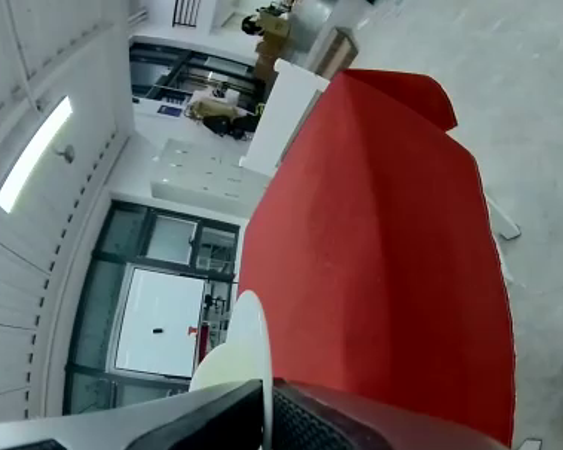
Q: Is the separation between the red table at <381, 279> and the camera under 0.3 m? Write 1 for yes and 0 for no.
A: 1
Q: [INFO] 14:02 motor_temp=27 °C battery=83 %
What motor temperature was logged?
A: 27 °C
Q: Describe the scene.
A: A tilted view shows a room with a large surface covered in red and a pale floor beside it. Behind it are white walls, dark-framed windows, a whiteboard and some white cabinets. Part of a white curved object and black gripper parts show at the bottom.
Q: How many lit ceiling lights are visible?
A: There is one lit ceiling light in view.
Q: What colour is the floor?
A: The floor is grey.
